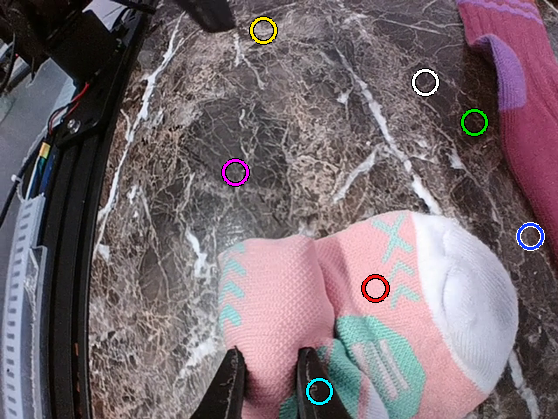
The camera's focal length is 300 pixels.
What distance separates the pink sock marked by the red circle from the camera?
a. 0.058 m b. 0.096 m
b. 0.096 m
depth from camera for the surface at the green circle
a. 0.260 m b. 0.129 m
b. 0.129 m
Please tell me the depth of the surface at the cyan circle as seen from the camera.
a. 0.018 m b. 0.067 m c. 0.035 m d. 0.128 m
b. 0.067 m
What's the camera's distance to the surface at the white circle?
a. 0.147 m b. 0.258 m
a. 0.147 m
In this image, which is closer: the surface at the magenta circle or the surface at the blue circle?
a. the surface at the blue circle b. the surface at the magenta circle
a. the surface at the blue circle
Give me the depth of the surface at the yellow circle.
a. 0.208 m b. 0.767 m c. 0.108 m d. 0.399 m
a. 0.208 m
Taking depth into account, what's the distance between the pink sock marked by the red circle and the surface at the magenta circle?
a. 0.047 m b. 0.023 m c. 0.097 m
c. 0.097 m
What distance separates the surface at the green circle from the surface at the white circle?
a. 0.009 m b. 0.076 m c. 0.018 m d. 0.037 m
d. 0.037 m
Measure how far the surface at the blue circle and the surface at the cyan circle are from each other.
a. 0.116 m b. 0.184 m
a. 0.116 m
